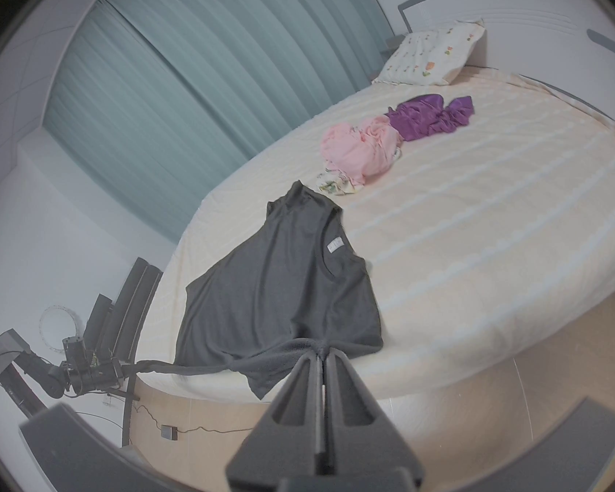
Prompt: how far past the point at (185, 240) is the point at (185, 182), depth-wise
Reply in plain English.
Response: The point at (185, 182) is 756 millimeters farther back.

Prompt: Estimate how far from the lens the point at (277, 260) is. Reply in plain English.
Response: Its depth is about 432 millimeters.

Prompt: distance from the point at (351, 175) to the point at (346, 187)? Reply in plain English.
Response: Approximately 31 millimeters.

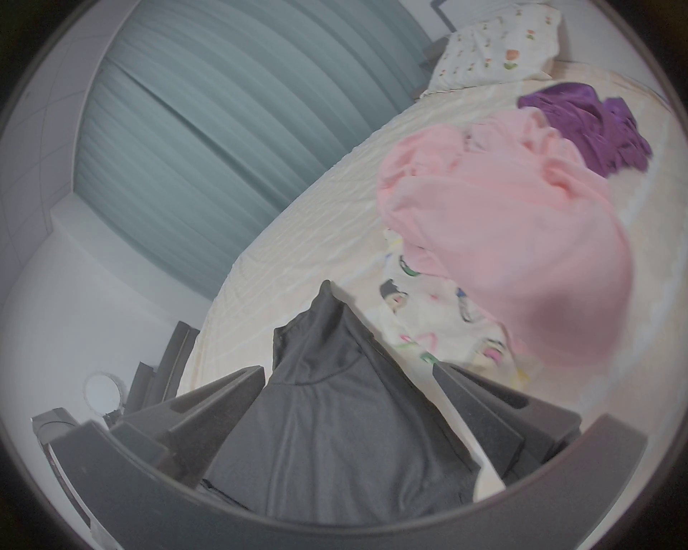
Prompt: how far past the point at (373, 347) is the point at (216, 177), depth-wise
Reply in plain English.
Response: The point at (216, 177) is 1055 millimeters farther back.

Prompt: Estimate how far from the lens the point at (243, 160) is. Reply in plain English.
Response: Its depth is about 1153 millimeters.

Prompt: distance from the point at (216, 177) to the point at (292, 125)? Reply in plain English.
Response: Approximately 750 millimeters.

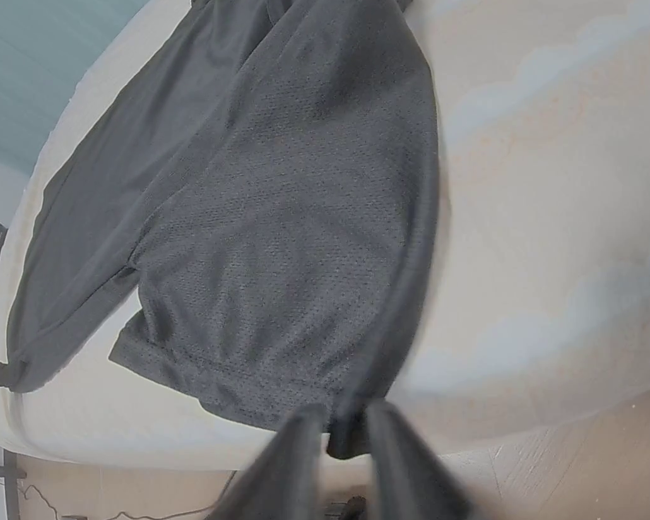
Prompt: Estimate how far from the lens the point at (481, 406) is. Reply in plain English.
Response: Its depth is about 89 millimeters.

Prompt: distance from the point at (481, 406) to the point at (535, 63)? Reply in plain English.
Response: Approximately 120 millimeters.

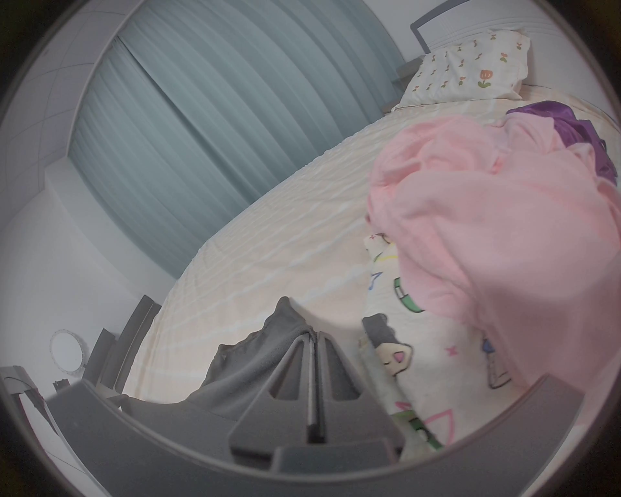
Prompt: Estimate how far from the lens the point at (295, 313) is. Reply in plain English.
Response: Its depth is about 172 millimeters.

Prompt: distance from the point at (225, 265) to the point at (419, 225)? Reply in plain English.
Response: Approximately 507 millimeters.

